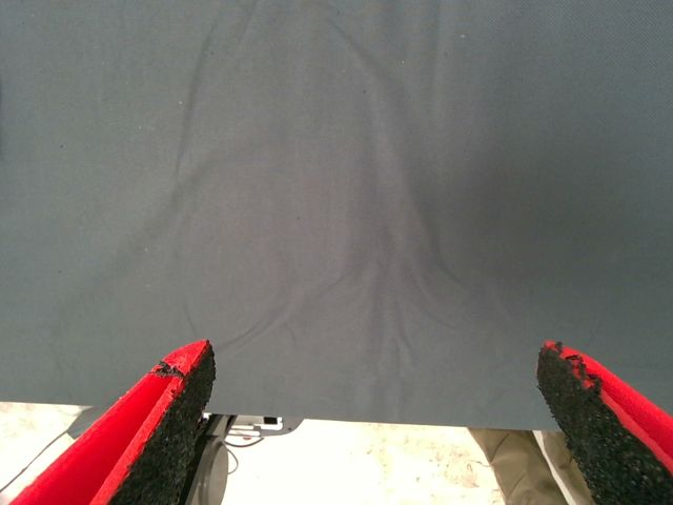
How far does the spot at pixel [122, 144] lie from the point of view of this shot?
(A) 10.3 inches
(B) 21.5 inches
A
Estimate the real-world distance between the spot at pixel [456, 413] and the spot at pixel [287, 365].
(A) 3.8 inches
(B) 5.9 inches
B
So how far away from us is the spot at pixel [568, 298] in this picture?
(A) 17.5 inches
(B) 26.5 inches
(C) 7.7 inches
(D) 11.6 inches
D
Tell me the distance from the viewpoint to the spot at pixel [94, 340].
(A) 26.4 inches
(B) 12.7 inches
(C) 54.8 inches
B
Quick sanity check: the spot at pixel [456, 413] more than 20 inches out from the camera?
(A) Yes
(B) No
B
